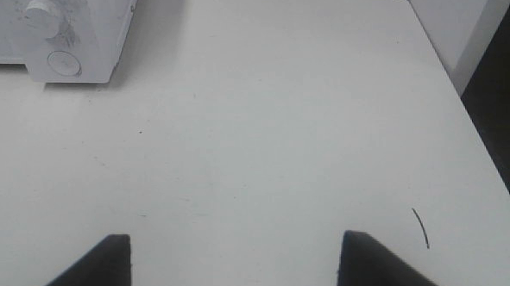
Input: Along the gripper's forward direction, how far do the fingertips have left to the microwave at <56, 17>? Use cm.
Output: Approximately 35.6 cm
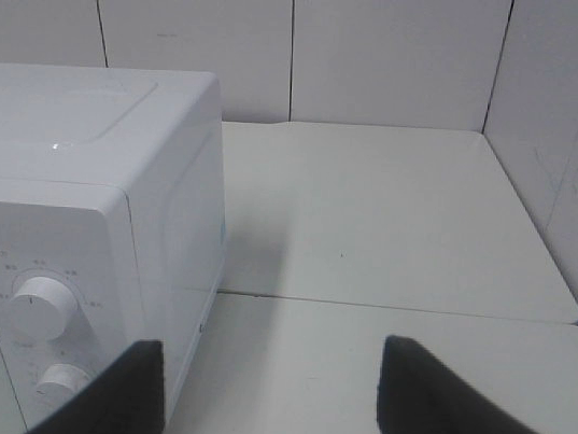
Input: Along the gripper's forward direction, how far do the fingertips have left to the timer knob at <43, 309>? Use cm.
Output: Approximately 18.3 cm
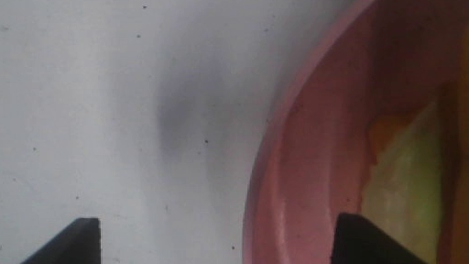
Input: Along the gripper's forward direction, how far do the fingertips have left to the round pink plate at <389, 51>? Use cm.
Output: Approximately 5.0 cm
